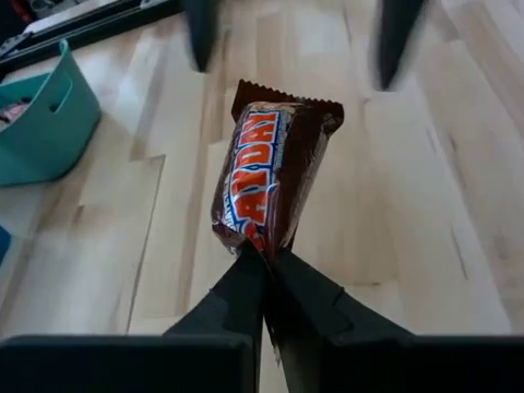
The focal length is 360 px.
Input: With the gripper opened to 6 centimetres, will the brown-red candy bar at (270, 175) fit between the fingers?
Output: Yes.
